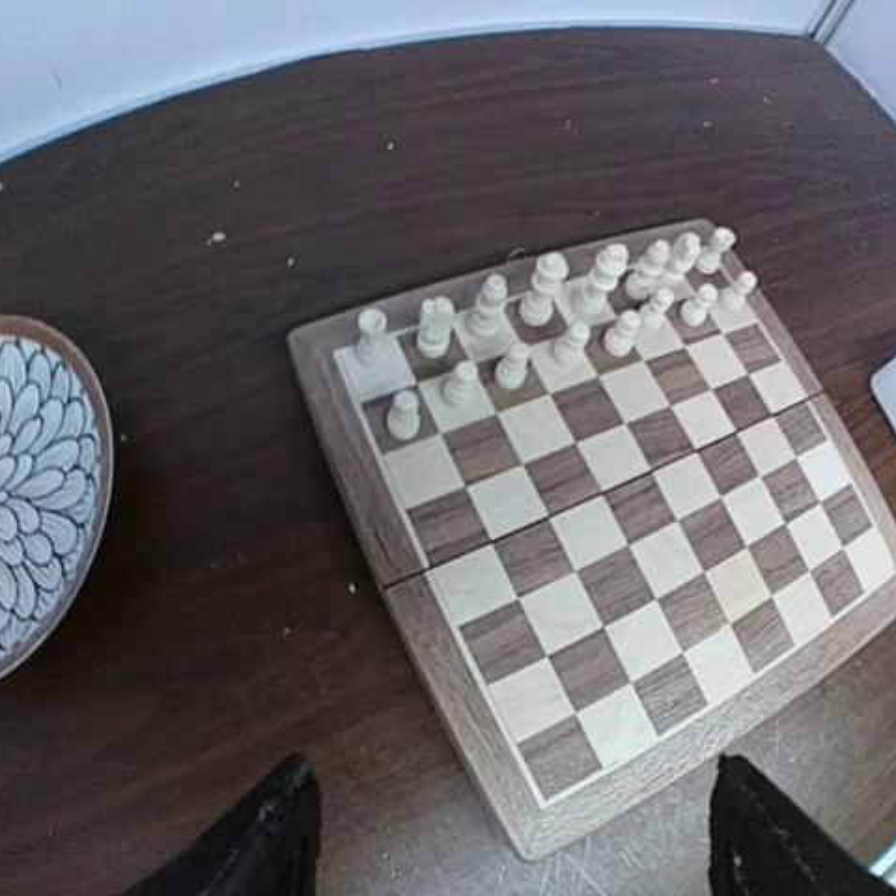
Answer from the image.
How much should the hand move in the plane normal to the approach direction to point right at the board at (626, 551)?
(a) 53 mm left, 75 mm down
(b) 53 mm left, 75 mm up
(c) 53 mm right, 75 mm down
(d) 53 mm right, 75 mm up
(c) 53 mm right, 75 mm down
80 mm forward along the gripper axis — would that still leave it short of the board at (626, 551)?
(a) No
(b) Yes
(b) Yes
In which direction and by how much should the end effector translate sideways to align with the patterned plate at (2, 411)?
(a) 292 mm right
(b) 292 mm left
(b) 292 mm left
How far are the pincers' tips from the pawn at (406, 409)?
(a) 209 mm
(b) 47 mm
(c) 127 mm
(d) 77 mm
(a) 209 mm
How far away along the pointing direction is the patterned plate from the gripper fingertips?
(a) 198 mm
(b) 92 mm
(a) 198 mm
